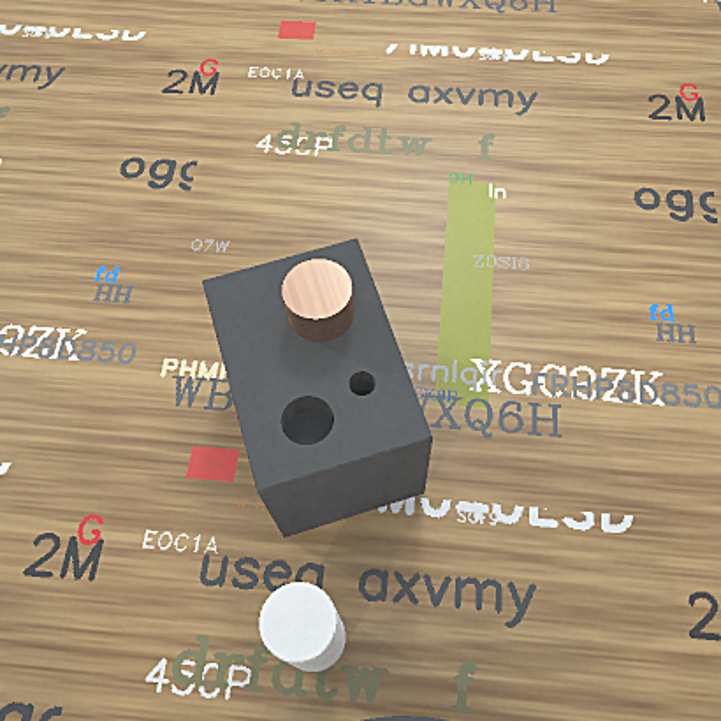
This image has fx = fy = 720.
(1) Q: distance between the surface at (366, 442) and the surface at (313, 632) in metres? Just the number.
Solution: 0.06
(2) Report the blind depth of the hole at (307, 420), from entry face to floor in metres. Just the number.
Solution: 0.01
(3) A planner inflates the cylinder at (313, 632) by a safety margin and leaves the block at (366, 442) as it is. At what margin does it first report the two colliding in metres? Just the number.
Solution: 0.03
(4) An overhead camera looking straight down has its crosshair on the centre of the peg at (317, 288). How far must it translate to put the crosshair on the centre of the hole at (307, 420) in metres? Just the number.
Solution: 0.04
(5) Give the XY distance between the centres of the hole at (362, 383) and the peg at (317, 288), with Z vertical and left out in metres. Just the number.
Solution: 0.03
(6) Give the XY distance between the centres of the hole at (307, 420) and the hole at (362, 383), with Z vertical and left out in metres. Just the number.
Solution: 0.02
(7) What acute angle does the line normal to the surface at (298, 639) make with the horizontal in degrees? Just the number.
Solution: 90
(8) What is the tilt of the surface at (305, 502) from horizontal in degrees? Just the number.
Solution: 90
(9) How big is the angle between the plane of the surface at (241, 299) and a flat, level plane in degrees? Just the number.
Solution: 0
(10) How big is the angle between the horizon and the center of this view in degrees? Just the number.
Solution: 63
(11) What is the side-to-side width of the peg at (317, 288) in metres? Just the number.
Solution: 0.02
